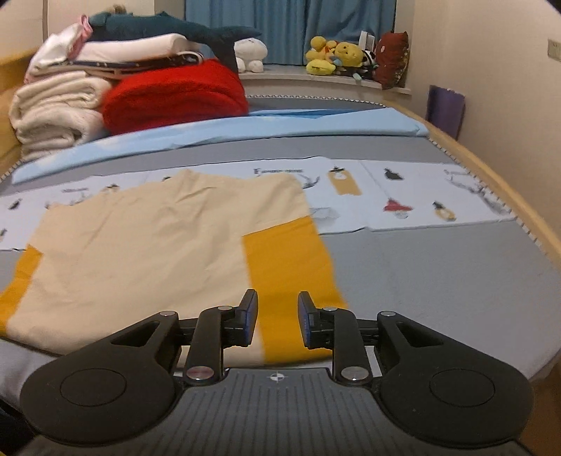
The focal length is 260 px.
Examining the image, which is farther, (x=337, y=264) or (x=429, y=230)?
(x=429, y=230)

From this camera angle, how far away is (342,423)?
0.134 feet

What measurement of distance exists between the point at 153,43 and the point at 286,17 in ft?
4.21

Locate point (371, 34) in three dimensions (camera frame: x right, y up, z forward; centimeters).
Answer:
(69.4, 154.2, 148.6)

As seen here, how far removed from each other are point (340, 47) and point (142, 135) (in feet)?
3.92

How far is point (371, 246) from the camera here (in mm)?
444

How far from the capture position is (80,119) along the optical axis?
73.5 cm

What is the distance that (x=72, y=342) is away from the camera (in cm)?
22.1

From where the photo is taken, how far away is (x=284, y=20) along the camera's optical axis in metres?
1.49

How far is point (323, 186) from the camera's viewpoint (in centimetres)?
60.0

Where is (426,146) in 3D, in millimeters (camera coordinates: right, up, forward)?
(575, 352, 876)

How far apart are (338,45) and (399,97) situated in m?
0.48

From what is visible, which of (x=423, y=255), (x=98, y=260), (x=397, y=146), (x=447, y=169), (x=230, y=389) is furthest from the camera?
(x=397, y=146)

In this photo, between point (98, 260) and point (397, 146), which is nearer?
point (98, 260)

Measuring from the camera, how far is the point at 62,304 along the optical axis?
9.44 inches

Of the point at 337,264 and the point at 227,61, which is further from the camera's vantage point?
the point at 227,61

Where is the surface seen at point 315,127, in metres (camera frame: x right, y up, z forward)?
(0.124, 0.389, 0.885)

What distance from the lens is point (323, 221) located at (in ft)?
1.63

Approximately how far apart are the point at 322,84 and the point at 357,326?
1.49m

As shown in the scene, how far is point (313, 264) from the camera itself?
36.4 centimetres

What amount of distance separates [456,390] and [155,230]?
40.2cm

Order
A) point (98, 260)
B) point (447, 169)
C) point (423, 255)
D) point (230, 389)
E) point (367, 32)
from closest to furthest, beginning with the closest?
1. point (230, 389)
2. point (98, 260)
3. point (423, 255)
4. point (447, 169)
5. point (367, 32)

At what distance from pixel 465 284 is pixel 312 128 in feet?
2.37
